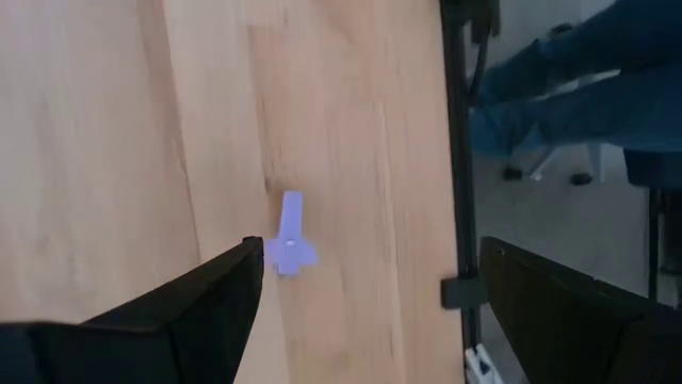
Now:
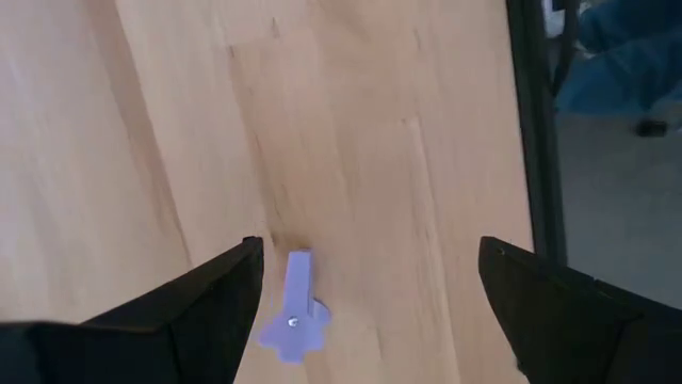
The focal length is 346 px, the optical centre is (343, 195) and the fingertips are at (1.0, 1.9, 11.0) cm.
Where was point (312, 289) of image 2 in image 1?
[303, 223]
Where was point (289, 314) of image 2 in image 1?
[287, 238]
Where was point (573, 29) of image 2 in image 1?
[484, 58]
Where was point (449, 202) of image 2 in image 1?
[400, 174]
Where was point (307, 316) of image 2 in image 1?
[301, 240]
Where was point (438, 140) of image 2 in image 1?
[395, 123]
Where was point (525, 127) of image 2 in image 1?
[451, 123]
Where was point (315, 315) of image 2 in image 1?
[306, 241]
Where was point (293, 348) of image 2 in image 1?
[292, 263]
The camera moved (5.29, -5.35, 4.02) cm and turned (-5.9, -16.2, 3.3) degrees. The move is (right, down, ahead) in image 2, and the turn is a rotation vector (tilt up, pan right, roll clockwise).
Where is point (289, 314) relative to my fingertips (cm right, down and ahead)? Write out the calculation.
In image 1: (287, 238)
Lens distortion: small
With the camera's turn undone = (287, 238) rotated by (5.9, 16.2, -3.3) degrees = (387, 202)
Parallax in y = 202 - 314 = -112 px
Pixels from centre = 202 - 195 = 7 px
Depth = (focal length · move down - pixels from centre · move ahead) / parallax = (346 · (-5.35) - 7 · 4.02) / (-112) = (-1851.1 - 28.14) / (-112) = -1879.24 / (-112) = 16.8 cm
Right of the camera = (x - centre x) · depth / focal length = (289 - 343) · 16.8 / 346 = -2.6 cm
Down from the camera = (y - centre y) · depth / focal length = (314 - 195) · 16.8 / 346 = 5.8 cm
From the fingertips = (right, down, depth) - fingertips = (-2.6, 5.8, 16.8) - (1.0, 1.9, 11.0) = (-3.6, 3.9, 5.8) cm
Between the fingers? no
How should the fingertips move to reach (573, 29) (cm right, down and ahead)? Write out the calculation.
In image 1: (484, 58)
Lens distortion: small
With the camera's turn undone = (484, 58) rotated by (5.9, 16.2, -3.3) degrees = (618, -29)
Parallax in y = -29 - 29 = -58 px
Pixels from centre = -29 - 195 = -224 px
Depth = (focal length · move down - pixels from centre · move ahead) / parallax = (346 · (-5.35) - (-224) · 4.02) / (-58) = (-1851.1 - (-900.48)) / (-58) = -950.62 / (-58) = 16.4 cm
Right of the camera ≈ 11.0 cm
Down from the camera ≈ -8.0 cm
From the fingertips = (right, down, depth) - fingertips = (11.0, -8.0, 16.4) - (1.0, 1.9, 11.0) = (10.0, -9.9, 5.4) cm
Between the fingers? no
